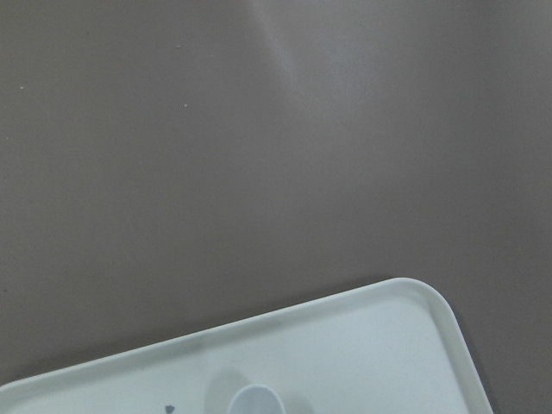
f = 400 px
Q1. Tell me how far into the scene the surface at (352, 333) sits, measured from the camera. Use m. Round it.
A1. 0.27m.

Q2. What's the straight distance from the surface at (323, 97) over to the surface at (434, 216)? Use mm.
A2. 129mm.

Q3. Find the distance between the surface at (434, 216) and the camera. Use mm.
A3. 305mm.

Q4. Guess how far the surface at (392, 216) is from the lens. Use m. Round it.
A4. 0.30m.

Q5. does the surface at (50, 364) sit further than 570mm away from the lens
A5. No.

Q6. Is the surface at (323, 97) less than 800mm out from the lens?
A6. Yes.

